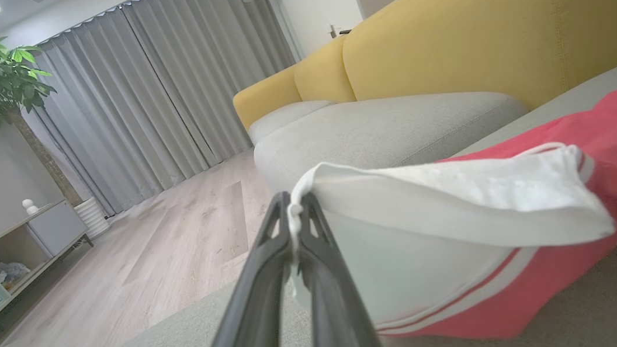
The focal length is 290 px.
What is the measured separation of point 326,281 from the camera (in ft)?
0.222

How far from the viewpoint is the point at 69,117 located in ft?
10.071

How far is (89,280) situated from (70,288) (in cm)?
14.7

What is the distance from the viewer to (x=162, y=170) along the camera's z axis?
344.6 centimetres

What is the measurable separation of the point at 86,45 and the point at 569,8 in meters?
3.973

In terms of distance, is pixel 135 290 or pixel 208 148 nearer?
pixel 135 290

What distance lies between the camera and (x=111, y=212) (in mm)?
3374

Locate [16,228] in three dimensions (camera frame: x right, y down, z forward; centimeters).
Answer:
(-206.5, 39.1, 182.5)

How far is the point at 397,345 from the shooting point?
19.7cm

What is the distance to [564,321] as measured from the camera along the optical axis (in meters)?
0.168

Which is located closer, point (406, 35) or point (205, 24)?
point (406, 35)

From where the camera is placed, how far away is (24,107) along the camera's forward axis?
8.095 ft

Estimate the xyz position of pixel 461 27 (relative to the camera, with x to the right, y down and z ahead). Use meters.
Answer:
(0.415, -0.399, 0.788)

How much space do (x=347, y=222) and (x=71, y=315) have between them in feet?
6.191

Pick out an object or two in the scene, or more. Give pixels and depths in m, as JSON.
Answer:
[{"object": "white sleeve", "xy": [445, 188], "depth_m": 0.095}]

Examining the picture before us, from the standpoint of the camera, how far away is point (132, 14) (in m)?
3.020

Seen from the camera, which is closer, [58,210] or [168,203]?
[58,210]

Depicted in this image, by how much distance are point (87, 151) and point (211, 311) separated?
3819 mm
